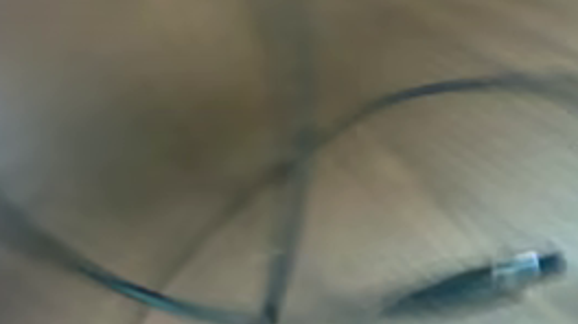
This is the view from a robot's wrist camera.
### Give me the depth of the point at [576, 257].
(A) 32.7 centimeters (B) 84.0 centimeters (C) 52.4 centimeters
(A) 32.7 centimeters

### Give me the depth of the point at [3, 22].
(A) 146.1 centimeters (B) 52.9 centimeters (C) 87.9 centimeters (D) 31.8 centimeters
(B) 52.9 centimeters

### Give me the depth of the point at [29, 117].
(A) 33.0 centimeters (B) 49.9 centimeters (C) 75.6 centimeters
(B) 49.9 centimeters

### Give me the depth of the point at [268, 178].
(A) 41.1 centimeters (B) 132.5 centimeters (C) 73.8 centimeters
(A) 41.1 centimeters

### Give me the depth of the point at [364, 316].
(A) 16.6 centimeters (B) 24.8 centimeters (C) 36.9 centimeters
(C) 36.9 centimeters

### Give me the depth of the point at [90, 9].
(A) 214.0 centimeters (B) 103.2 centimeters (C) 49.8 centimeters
(C) 49.8 centimeters

